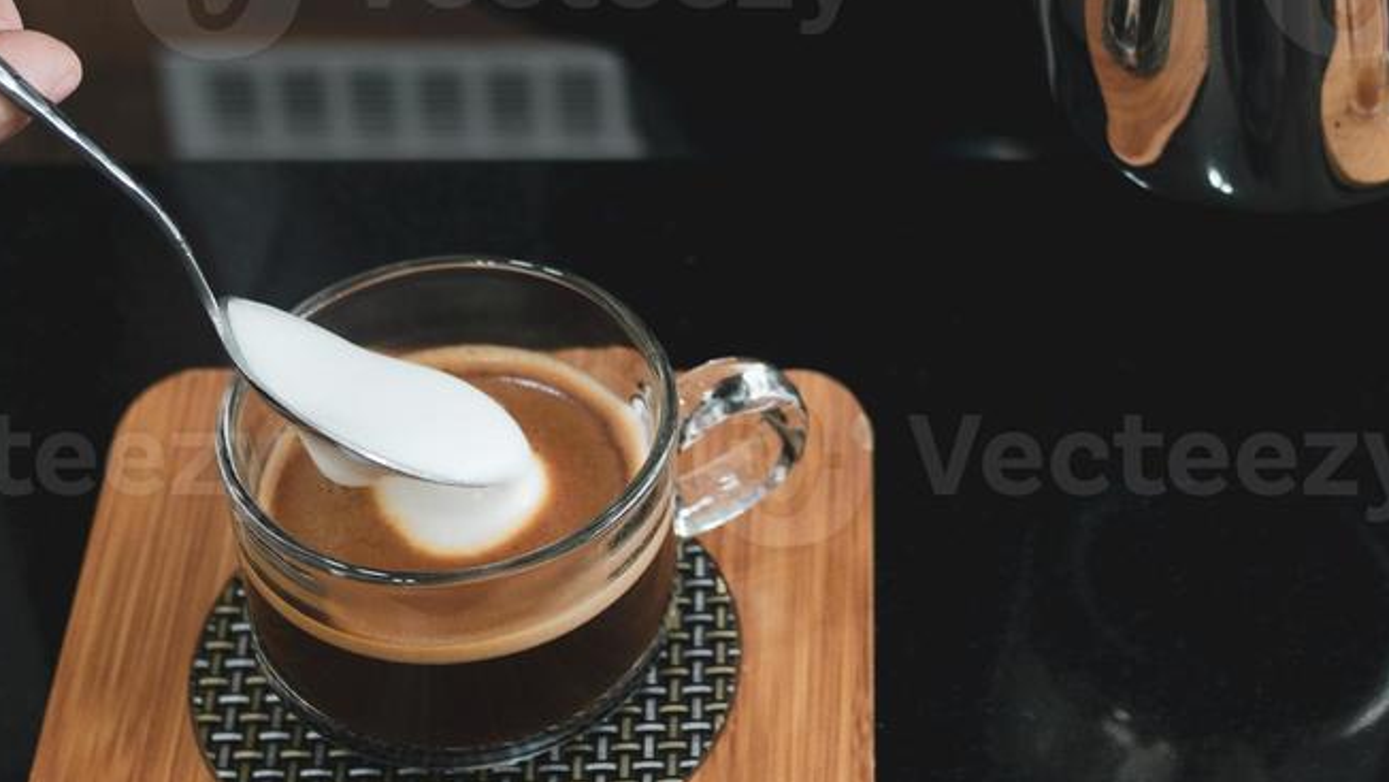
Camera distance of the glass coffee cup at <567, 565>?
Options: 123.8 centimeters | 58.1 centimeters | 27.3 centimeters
58.1 centimeters
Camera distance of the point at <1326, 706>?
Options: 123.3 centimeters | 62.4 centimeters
62.4 centimeters
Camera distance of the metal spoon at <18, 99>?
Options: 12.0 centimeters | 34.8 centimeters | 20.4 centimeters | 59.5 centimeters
59.5 centimeters
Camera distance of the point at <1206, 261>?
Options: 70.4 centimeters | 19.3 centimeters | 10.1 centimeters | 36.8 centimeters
70.4 centimeters
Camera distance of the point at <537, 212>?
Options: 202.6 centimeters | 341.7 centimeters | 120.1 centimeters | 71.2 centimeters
71.2 centimeters
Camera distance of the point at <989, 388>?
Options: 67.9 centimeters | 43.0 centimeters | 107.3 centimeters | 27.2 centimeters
67.9 centimeters
